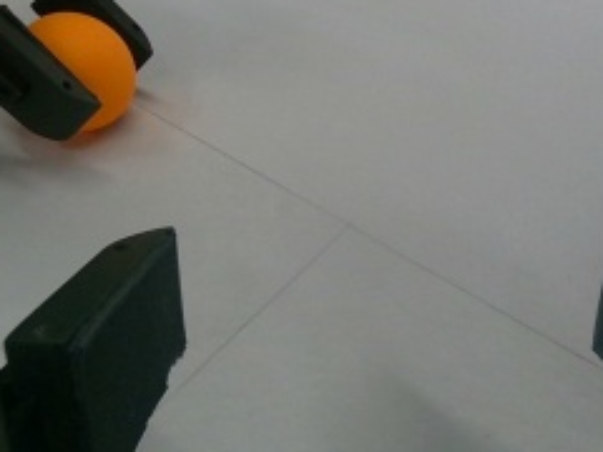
What's the depth of the spot at <292, 342> in this frame in cm?
Answer: ~14.7 centimetres.
Depth reading at the spot at <327, 390> in cm?
Answer: ~13.7 centimetres.
Find the distance between the spot at <345, 222> and the camera. In cm, please.
Answer: ~17.6 centimetres.
